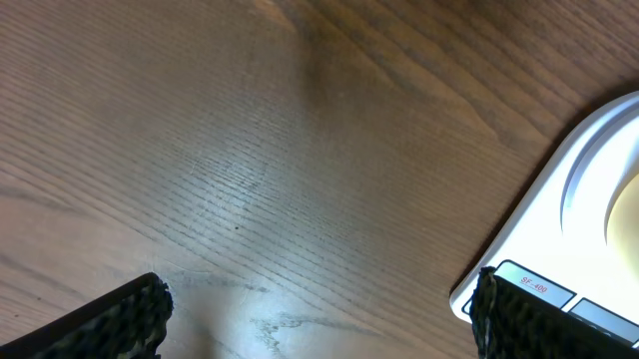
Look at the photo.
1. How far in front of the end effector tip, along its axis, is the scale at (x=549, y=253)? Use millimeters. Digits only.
113
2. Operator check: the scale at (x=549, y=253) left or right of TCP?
right
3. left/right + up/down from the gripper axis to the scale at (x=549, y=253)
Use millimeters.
right by 163, then down by 76
